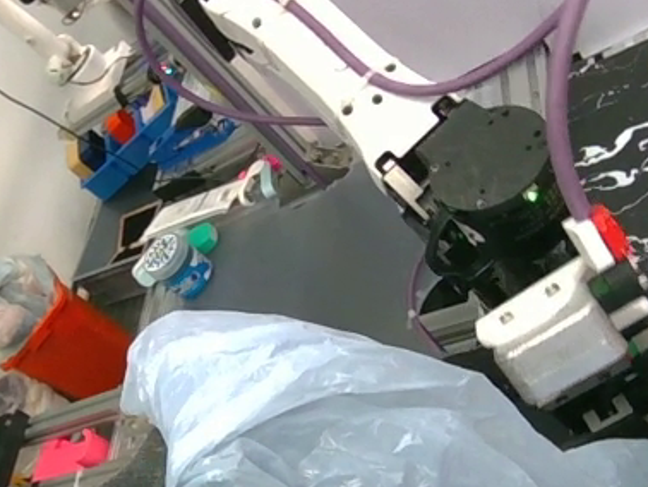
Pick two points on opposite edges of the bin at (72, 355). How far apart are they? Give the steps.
Physical size ≈ 27.7 cm
Opposite edges: (51, 387), (102, 314)
Size in pixels = sqrt((102 - 51)^2 + (387 - 314)^2) = 89 px
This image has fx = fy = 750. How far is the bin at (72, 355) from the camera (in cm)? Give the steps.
Depth = focal length * physical size / size in pixels = 750 * 27.7 / 89 = 233.4 cm
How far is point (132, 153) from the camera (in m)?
2.619
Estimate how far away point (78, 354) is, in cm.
228.4
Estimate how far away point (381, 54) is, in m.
0.454
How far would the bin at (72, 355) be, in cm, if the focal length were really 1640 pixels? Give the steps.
Depth = focal length * physical size / size in pixels = 1640 * 27.7 / 89 = 510.4 cm
